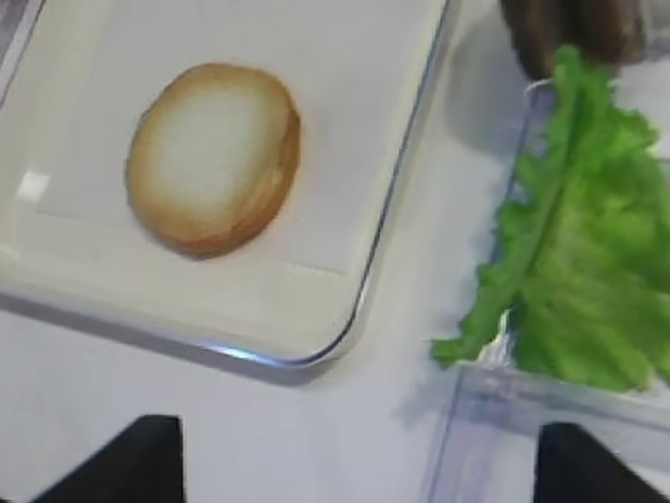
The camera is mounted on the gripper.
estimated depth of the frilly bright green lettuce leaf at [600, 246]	10.0 in.
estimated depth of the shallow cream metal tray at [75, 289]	17.4 in.
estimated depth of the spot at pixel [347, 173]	15.3 in.
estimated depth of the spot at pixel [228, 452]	14.6 in.
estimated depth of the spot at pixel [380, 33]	16.1 in.
